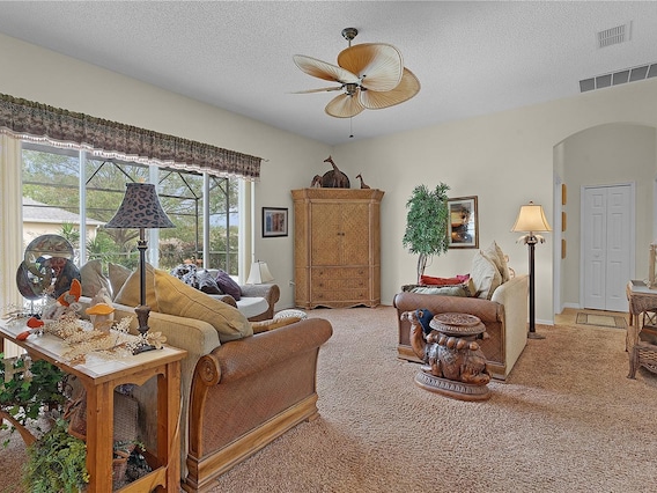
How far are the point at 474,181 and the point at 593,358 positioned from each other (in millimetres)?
2819

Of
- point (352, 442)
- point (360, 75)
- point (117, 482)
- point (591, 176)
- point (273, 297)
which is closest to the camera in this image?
point (117, 482)

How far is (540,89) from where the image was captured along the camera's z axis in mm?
4522

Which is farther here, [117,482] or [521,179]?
[521,179]

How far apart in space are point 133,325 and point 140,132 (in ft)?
9.23

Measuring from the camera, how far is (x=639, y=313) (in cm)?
310

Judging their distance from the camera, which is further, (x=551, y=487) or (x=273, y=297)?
(x=273, y=297)

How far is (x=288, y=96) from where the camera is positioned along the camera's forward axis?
15.2ft

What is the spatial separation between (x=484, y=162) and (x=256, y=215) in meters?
3.42

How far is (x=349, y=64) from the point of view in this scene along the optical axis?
2.69 meters

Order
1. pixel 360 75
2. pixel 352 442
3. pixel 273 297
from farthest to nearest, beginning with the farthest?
pixel 273 297, pixel 360 75, pixel 352 442

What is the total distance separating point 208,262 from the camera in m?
5.04

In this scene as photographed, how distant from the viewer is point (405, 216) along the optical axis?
625 cm

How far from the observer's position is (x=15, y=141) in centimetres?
318

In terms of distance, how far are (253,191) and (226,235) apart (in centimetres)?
79

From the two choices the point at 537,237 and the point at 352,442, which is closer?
the point at 352,442

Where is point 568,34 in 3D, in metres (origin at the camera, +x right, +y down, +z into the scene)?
(2.07, -1.83, 3.28)

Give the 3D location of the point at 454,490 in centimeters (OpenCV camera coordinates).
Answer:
(58, 112, 174)

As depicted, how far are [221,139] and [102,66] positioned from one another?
63.1 inches

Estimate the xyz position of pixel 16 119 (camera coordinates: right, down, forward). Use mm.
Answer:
(-2675, -1087, 3148)

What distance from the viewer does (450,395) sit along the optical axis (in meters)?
2.74

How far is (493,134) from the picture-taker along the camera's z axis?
5.37 m

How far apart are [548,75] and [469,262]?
8.42 ft
